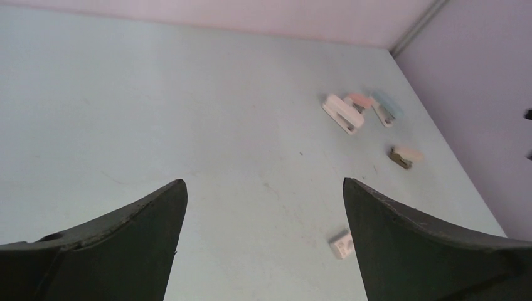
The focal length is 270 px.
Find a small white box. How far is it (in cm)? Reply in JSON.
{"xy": [342, 246], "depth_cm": 49.0}
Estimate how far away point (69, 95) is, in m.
0.468
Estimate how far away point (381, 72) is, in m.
0.850
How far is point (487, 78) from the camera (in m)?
0.725
